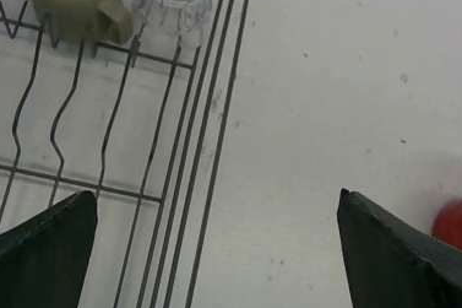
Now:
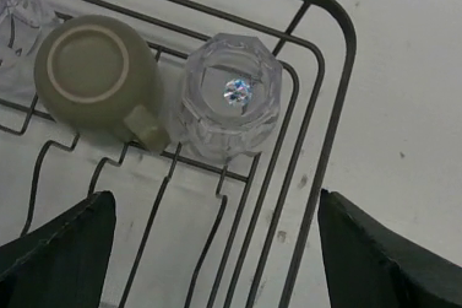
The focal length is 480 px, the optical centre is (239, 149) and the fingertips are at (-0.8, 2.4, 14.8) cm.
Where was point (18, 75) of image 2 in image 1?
out of view
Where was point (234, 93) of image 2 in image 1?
out of view
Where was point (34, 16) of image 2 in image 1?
out of view
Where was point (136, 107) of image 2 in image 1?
out of view
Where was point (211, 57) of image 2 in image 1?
out of view
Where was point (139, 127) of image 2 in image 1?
[111, 11]
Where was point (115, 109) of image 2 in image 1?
out of view
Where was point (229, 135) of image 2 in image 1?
[181, 8]
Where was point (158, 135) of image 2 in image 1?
[127, 19]
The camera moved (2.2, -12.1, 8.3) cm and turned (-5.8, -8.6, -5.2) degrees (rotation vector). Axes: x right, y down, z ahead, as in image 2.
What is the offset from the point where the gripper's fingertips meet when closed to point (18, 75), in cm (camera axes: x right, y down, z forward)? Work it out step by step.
Match in image 1: out of view, so can't triangulate
Depth ≈ 26.1 cm
Right of the camera = (x - centre x) × depth / focal length = (18 - 239) × 26.1 / 480 = -12.0 cm
Down from the camera = (y - centre y) × depth / focal length = (75 - 149) × 26.1 / 480 = -4.0 cm
Offset = (right, down, depth) - fingertips = (-12.0, -4.0, 26.1) - (-0.8, 2.4, 14.8) = (-11.2, -6.4, 11.3) cm
Between the fingers? no
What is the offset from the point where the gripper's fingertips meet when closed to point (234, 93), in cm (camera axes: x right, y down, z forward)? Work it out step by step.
Match in image 1: out of view, so can't triangulate
Depth ≈ 22.1 cm
Right of the camera = (x - centre x) × depth / focal length = (234 - 239) × 22.1 / 480 = -0.2 cm
Down from the camera = (y - centre y) × depth / focal length = (93 - 149) × 22.1 / 480 = -2.6 cm
Offset = (right, down, depth) - fingertips = (-0.2, -2.6, 22.1) - (-0.8, 2.4, 14.8) = (0.6, -5.0, 7.3) cm
Between the fingers? no
